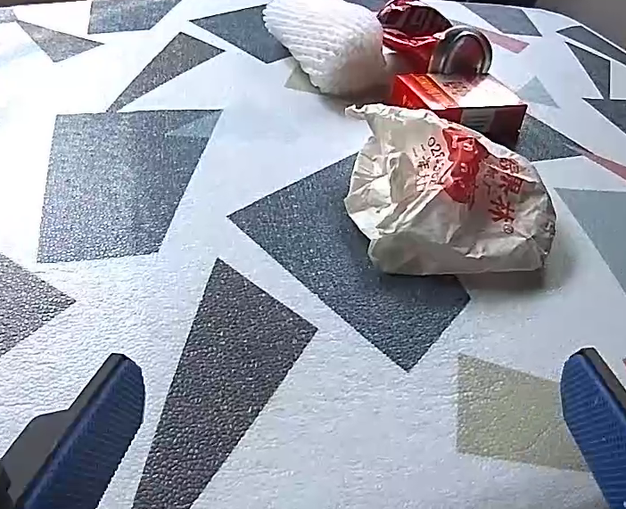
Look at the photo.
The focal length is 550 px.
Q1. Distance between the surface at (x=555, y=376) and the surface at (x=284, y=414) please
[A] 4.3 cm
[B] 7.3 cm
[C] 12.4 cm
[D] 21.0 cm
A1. C

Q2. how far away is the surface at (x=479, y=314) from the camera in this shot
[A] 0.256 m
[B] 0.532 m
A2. A

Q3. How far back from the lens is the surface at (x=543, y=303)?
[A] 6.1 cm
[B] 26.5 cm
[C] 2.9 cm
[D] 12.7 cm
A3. B

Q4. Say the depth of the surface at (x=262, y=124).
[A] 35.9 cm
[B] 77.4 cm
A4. A

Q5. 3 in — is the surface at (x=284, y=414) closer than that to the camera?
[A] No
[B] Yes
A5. A

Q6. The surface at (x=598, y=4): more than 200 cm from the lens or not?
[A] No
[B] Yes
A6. A

